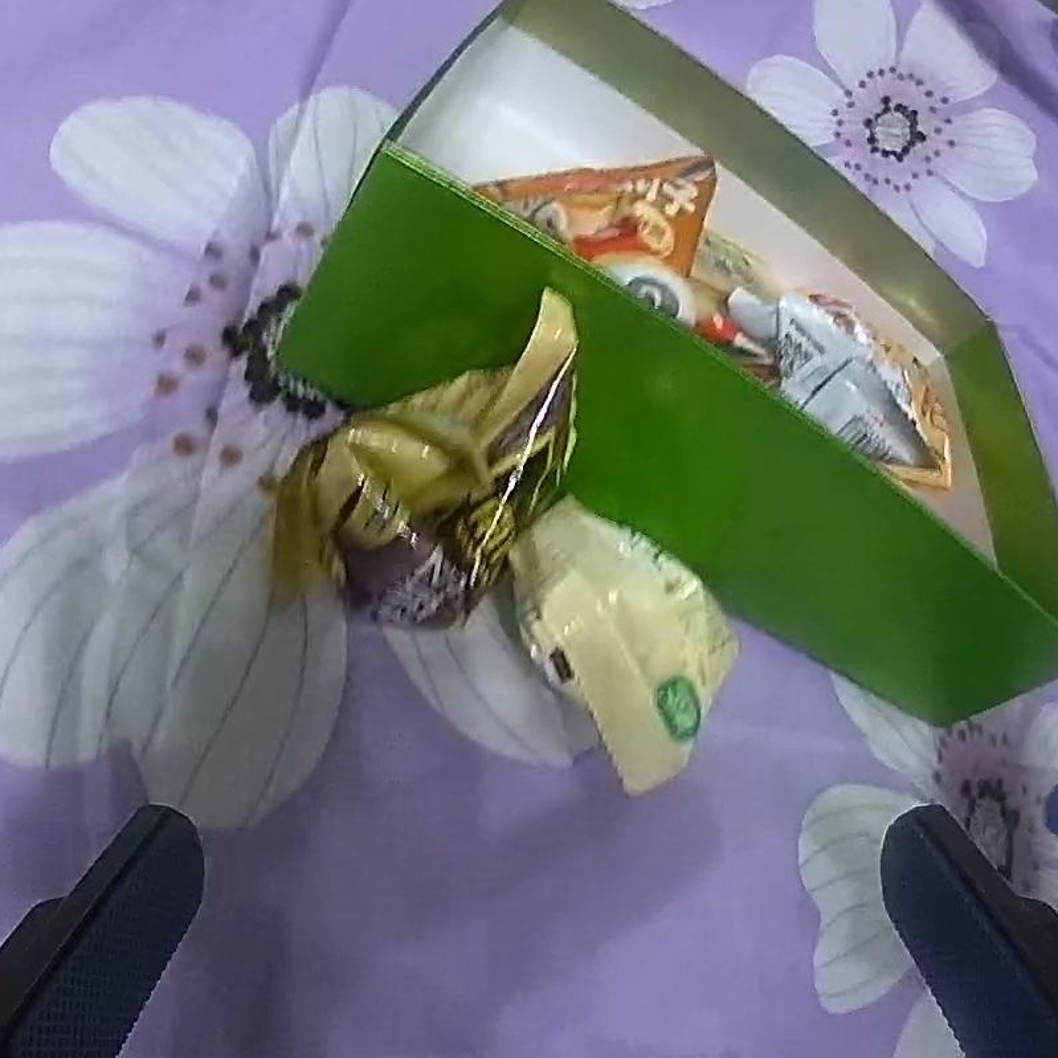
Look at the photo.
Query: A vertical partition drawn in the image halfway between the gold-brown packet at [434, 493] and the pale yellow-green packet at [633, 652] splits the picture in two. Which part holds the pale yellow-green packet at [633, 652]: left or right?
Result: right
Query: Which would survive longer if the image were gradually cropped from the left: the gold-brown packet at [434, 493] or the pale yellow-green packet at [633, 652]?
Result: the pale yellow-green packet
